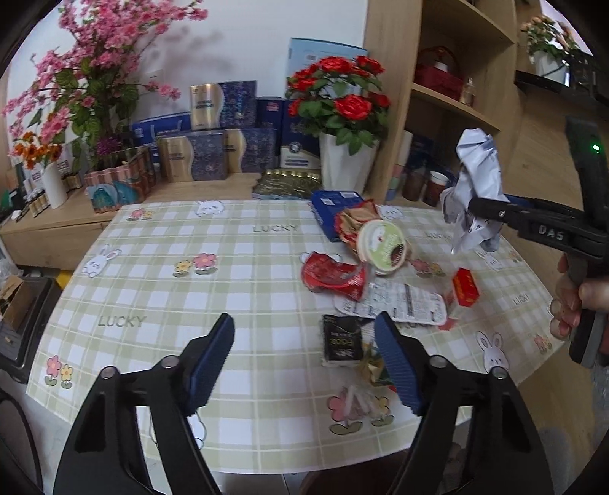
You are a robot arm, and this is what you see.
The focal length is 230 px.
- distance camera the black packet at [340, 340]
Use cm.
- roughly 25.9 cm
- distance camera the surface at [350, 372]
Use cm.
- roughly 25.9 cm
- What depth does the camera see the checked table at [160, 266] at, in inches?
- roughly 14.3 in
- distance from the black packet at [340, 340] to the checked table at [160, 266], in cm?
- roughly 32.5 cm
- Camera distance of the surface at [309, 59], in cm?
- roughly 58.9 cm
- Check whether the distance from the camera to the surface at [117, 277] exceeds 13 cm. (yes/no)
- yes
